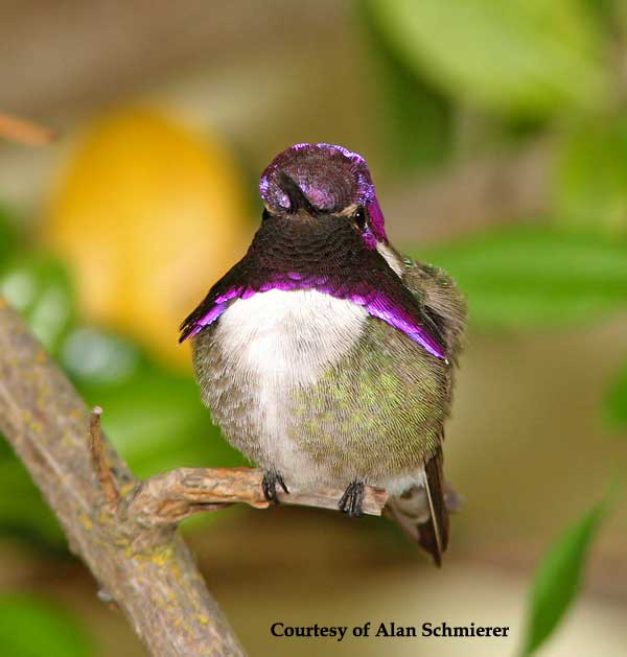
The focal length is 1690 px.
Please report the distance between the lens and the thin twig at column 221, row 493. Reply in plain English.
Close to 23.6 centimeters.
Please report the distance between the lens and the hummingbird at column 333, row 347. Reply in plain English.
Close to 22.6 centimeters.
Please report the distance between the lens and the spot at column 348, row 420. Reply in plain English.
Close to 23.2 centimeters.
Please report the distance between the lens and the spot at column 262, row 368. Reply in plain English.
Close to 22.9 centimeters.
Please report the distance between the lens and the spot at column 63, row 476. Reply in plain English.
Close to 26.5 centimeters.
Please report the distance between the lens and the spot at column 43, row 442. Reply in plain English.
Close to 26.9 centimeters.
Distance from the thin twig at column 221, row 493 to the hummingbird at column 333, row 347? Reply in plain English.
I'd say 2.8 centimeters.
